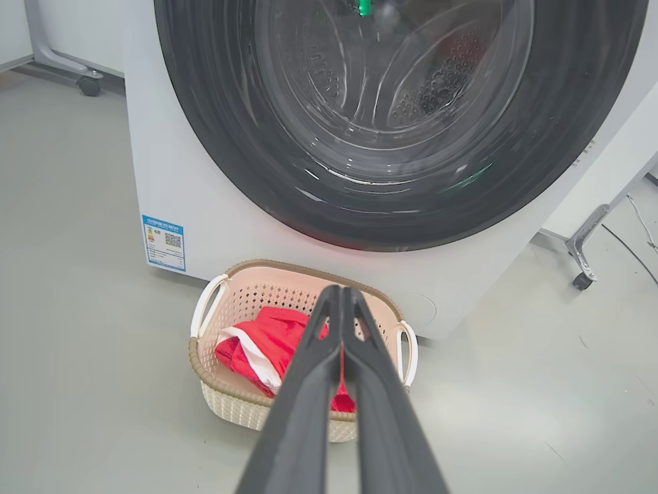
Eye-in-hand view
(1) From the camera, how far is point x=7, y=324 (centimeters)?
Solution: The camera is 48.8 centimeters from point x=7, y=324.
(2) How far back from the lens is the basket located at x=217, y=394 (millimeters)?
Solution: It's roughly 380 millimeters from the lens.
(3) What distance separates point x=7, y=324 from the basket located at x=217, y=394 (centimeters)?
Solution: It's about 36.1 centimeters.
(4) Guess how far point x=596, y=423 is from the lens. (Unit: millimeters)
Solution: Somewhere near 642 millimeters.
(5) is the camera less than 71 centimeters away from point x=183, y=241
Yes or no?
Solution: yes
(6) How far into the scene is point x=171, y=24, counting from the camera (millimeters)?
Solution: 353 millimeters or so.
